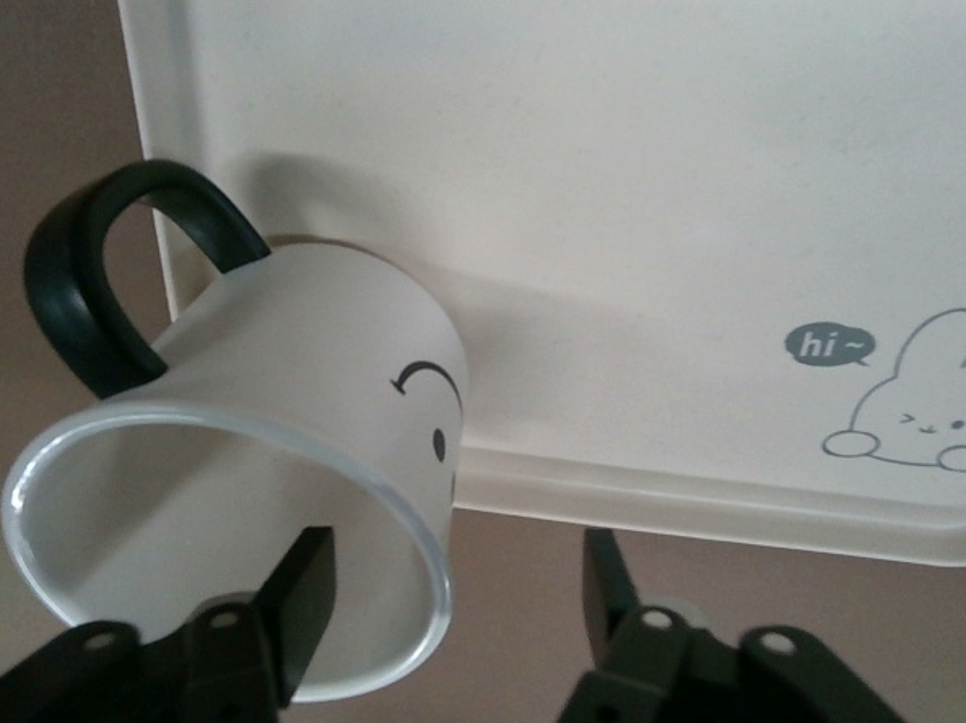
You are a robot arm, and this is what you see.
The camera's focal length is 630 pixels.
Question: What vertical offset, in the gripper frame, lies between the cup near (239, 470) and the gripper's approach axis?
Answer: 21 millimeters up in the wrist view.

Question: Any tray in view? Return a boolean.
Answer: True

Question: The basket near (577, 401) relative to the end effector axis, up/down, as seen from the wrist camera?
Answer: I'd need a view that shows the basket, and this one doesn't.

